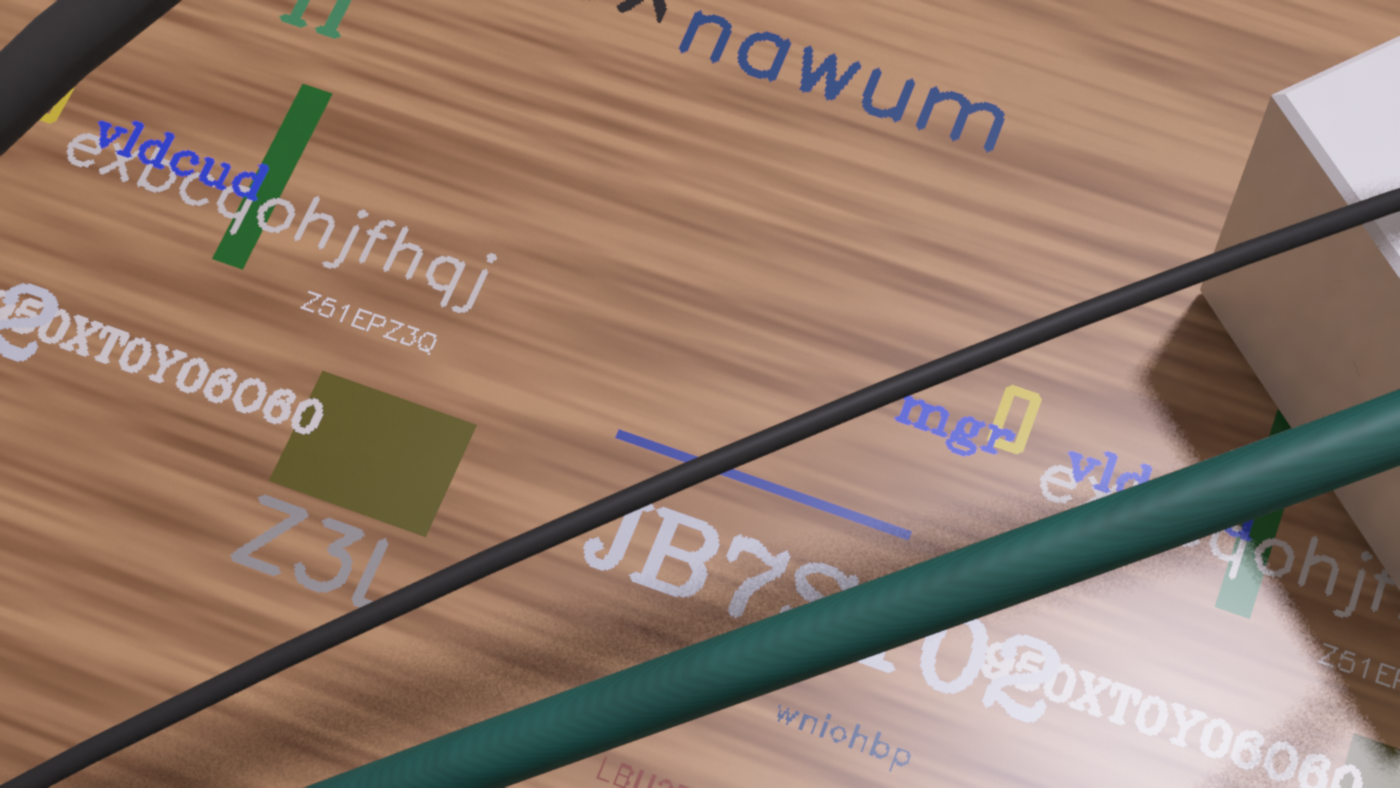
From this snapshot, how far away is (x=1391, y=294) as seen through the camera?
22.92 inches

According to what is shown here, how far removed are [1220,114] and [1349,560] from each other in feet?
0.42

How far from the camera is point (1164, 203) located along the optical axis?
693 mm

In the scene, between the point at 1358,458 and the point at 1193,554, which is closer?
the point at 1358,458

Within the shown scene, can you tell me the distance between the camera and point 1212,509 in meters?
0.38

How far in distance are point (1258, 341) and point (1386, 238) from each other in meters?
0.09

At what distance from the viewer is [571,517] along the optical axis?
1.307ft

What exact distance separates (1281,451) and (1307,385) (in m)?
0.27

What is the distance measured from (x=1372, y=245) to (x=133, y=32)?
0.28 metres

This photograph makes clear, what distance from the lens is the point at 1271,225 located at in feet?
2.05

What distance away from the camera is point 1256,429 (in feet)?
2.18

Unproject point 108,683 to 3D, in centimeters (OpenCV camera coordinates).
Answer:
(-14.1, 6.9, 63.8)

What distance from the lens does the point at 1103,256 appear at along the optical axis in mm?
686

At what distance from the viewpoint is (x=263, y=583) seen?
0.65 m

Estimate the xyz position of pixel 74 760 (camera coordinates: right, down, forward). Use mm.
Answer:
(-93, 55, 399)

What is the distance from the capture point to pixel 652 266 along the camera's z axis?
0.69 metres

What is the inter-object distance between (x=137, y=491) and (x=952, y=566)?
1.068ft

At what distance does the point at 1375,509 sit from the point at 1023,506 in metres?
0.08

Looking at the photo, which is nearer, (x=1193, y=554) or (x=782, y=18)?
(x=1193, y=554)

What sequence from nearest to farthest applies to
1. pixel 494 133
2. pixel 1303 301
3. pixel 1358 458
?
pixel 1358 458 → pixel 1303 301 → pixel 494 133

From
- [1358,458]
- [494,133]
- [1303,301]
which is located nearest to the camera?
[1358,458]

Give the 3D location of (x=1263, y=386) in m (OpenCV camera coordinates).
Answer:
(0.141, -0.002, 0.671)

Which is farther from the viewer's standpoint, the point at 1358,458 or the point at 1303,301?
the point at 1303,301
